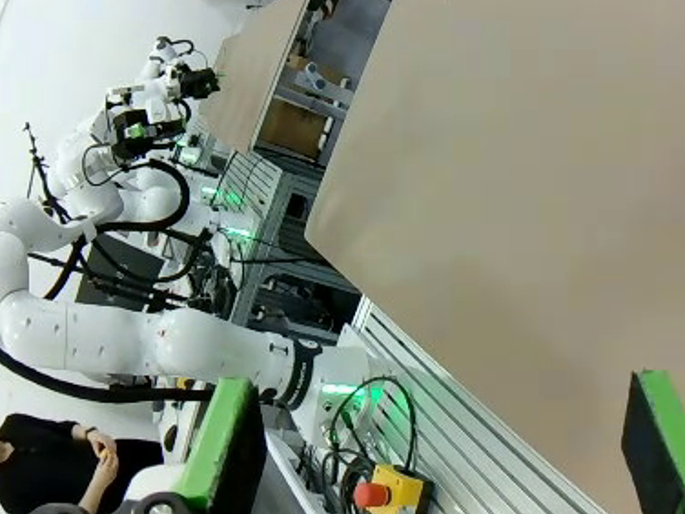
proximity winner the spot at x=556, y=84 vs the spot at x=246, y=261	the spot at x=556, y=84
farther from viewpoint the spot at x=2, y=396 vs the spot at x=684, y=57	the spot at x=2, y=396
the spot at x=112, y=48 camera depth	5.18 meters
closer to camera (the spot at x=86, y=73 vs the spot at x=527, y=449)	the spot at x=527, y=449
